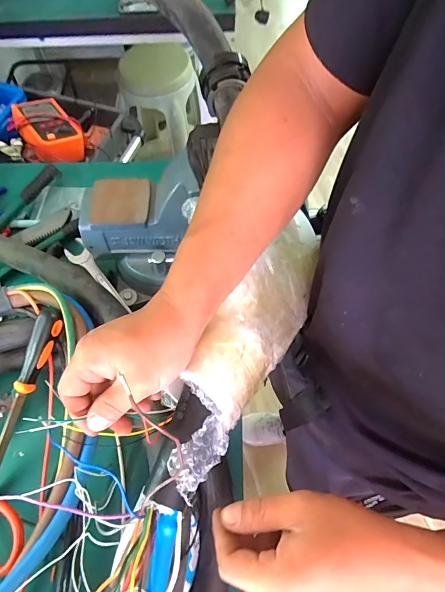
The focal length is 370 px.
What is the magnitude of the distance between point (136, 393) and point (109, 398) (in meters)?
0.023

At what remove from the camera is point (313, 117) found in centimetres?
29.6

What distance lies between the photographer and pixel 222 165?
0.986 ft

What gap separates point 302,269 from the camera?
0.407m

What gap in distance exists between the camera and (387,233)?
0.804 ft

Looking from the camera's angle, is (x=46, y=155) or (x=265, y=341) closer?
(x=265, y=341)

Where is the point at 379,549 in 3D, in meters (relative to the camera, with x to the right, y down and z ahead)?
(0.095, 0.154, 0.214)

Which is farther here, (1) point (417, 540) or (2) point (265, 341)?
(2) point (265, 341)

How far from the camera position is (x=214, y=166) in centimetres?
30.9

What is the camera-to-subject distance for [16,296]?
472 mm

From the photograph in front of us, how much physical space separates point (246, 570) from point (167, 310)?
17.9 cm

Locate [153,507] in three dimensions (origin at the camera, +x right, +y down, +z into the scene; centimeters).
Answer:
(-5.6, 17.2, 28.1)

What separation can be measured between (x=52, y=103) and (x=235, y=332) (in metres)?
0.881

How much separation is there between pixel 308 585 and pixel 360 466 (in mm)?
222

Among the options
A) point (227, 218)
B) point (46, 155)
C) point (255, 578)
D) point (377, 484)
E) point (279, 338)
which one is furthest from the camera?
point (46, 155)

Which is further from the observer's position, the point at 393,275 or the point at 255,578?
the point at 393,275

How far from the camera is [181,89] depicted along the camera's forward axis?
1581 millimetres

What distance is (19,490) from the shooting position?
438 millimetres

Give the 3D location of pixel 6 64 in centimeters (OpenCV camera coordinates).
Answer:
(-90.3, -95.2, 162.9)

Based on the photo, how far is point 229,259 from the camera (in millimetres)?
292

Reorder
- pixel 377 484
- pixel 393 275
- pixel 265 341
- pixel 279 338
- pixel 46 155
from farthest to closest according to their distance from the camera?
pixel 46 155 → pixel 377 484 → pixel 279 338 → pixel 265 341 → pixel 393 275

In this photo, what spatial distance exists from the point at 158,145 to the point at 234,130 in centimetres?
192.2

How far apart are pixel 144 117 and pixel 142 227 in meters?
1.351
